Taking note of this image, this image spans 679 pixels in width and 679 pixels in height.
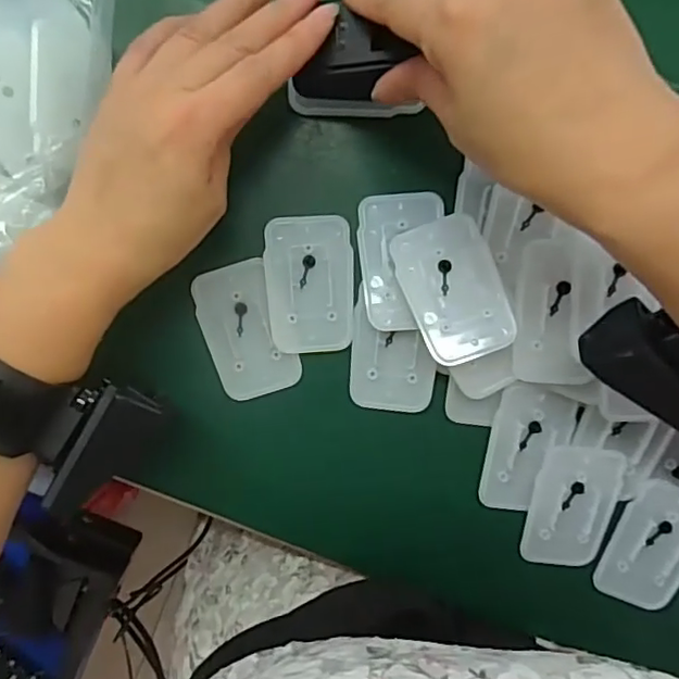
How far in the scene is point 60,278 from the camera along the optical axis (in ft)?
0.807

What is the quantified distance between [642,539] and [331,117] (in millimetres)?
274

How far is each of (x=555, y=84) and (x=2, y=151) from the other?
237mm

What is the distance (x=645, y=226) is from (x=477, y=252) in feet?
0.361

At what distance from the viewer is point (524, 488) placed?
1.108 feet

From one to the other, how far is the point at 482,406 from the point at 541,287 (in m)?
0.068

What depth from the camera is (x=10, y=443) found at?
9.86 inches

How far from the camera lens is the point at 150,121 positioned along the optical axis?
0.784 ft

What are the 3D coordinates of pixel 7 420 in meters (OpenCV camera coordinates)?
(-0.138, 0.033, 0.245)

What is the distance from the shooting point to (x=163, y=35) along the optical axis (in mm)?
267

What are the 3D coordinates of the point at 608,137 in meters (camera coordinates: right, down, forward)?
(0.083, -0.064, 0.204)

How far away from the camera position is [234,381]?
1.075 feet

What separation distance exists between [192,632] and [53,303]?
0.957 feet

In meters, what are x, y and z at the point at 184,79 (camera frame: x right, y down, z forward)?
(-0.065, -0.107, 0.250)

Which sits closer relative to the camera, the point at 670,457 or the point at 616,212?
the point at 616,212

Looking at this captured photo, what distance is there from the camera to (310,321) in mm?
326

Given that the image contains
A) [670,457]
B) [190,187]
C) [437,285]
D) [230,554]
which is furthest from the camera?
[230,554]

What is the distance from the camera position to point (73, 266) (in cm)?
24.6

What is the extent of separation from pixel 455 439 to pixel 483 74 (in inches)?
7.43

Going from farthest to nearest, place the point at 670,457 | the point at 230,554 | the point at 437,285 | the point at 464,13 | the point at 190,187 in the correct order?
the point at 230,554 > the point at 670,457 > the point at 437,285 > the point at 190,187 > the point at 464,13

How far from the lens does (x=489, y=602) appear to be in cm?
34.4

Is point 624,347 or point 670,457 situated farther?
point 670,457
